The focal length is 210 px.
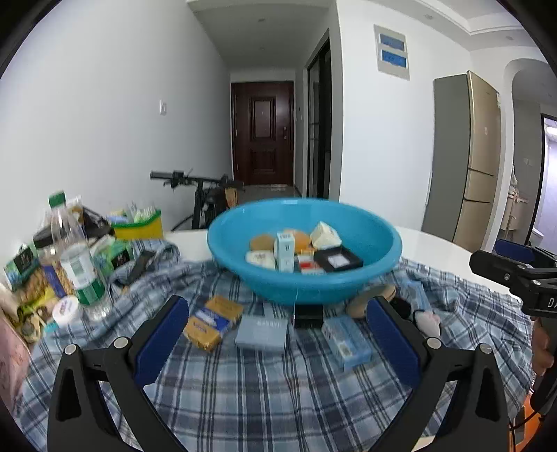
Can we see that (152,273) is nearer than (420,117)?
Yes

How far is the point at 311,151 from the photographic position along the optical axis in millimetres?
3012

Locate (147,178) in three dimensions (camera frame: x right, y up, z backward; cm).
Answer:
(-74.0, 31.6, -102.0)

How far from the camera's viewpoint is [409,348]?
6.2cm

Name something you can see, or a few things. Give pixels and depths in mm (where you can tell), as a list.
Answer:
- yellow-green container (139, 226): 440 mm
- yellow-and-blue packet (212, 322): 268 mm
- light blue box (348, 342): 235 mm
- plaid cloth (244, 393): 191 mm
- black framed box (338, 259)
- grey-blue box (263, 334): 256 mm

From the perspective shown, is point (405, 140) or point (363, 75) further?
point (405, 140)

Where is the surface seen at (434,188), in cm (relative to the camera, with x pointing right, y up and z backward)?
(145.2, 42.3, -155.6)

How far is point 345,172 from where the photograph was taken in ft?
5.215

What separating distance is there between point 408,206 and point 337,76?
4.338ft

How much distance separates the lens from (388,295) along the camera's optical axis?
0.830ft

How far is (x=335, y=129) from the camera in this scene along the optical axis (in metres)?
1.611

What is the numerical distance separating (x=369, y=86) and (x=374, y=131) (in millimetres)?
390

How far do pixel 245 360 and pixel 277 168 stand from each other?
13.895 feet

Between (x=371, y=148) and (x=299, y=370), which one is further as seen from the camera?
(x=371, y=148)

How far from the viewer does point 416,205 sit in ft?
5.649

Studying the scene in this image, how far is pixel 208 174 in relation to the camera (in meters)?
2.379

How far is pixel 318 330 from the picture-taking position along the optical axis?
280mm

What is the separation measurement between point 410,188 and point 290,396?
1979 mm
